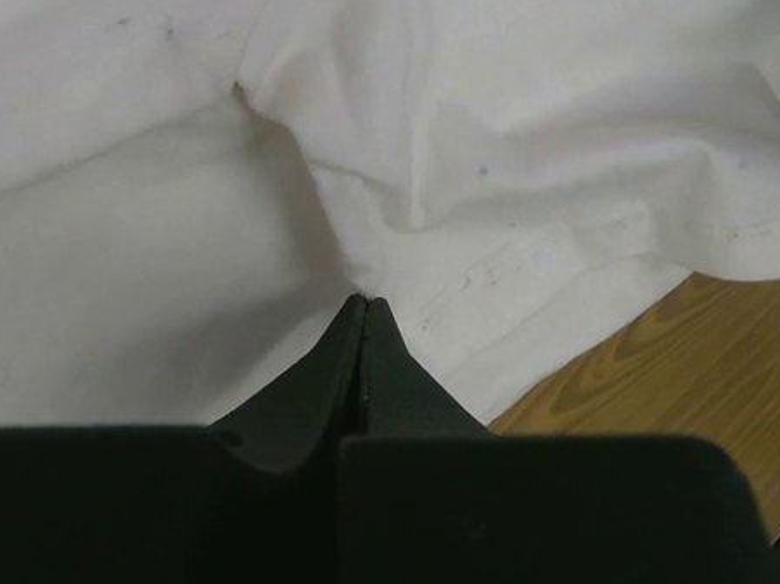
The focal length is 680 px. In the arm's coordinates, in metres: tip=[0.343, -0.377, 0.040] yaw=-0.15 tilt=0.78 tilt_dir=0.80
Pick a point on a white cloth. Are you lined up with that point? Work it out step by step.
White cloth: at (528, 11)
Spot straight below the gripper: (342, 295)
Error right in the image ≈ 0.045 m
Error up in the image ≈ 0.064 m
Image right, in the arm's axes = (cos(yaw), sin(yaw)) = (cos(-0.15), sin(-0.15)) = (0.989, -0.149)
Image up, in the arm's axes = (-sin(yaw), cos(yaw)) = (0.149, 0.989)
Move = error right × image right + error up × image up = 0.045 × (0.989, -0.149) + 0.064 × (0.149, 0.989) = (0.054, 0.057) m
Goal = tip + move = (0.343, -0.377) + (0.054, 0.057) = (0.397, -0.320) m
Distance to move = √(0.054² + 0.057²) = 0.079 m
Lined up (within 0.02 m)? 0.079 ≥ 0.02, so no
